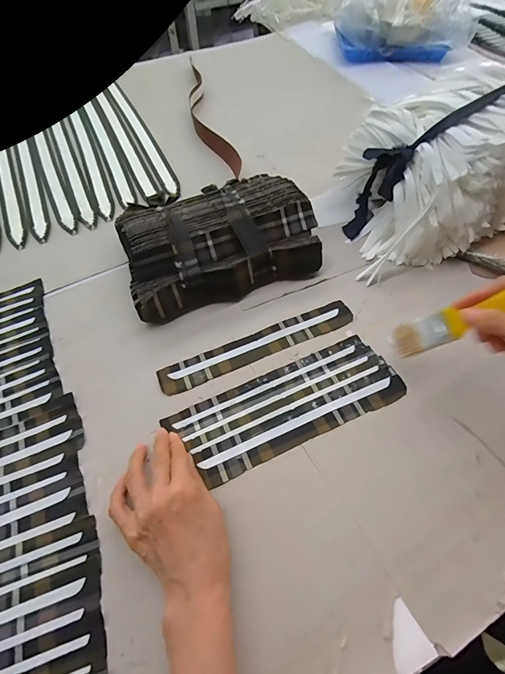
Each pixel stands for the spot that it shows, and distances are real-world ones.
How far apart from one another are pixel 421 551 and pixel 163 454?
25.6 centimetres

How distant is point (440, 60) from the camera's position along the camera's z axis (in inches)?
36.36

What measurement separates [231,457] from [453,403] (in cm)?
25.3

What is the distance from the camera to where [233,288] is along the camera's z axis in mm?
485

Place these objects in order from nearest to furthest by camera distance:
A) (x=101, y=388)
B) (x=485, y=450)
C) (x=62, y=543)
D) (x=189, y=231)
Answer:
1. (x=62, y=543)
2. (x=485, y=450)
3. (x=101, y=388)
4. (x=189, y=231)

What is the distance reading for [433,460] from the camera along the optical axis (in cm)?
36.6

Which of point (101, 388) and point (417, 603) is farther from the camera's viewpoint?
point (101, 388)

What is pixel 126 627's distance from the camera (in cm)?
29.8

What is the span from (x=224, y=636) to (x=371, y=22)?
4.073ft

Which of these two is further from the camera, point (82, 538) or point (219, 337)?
point (219, 337)

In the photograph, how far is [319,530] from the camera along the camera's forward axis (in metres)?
0.333

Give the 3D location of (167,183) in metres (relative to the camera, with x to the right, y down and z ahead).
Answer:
(-0.160, -0.288, 0.668)

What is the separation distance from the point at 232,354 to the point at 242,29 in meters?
2.384

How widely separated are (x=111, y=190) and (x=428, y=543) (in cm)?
71.2

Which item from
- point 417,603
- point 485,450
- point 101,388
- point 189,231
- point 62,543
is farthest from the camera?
point 189,231

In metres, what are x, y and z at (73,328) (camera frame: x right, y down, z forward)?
(-0.242, -0.011, 0.481)

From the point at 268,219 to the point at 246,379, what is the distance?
0.765 ft

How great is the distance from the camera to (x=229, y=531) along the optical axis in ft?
1.093

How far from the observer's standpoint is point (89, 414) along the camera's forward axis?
41.3cm

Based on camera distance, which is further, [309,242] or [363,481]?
[309,242]

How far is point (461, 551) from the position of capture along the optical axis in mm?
315

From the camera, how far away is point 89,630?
0.294 metres

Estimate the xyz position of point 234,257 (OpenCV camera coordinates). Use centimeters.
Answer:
(-2.5, -11.0, 49.1)
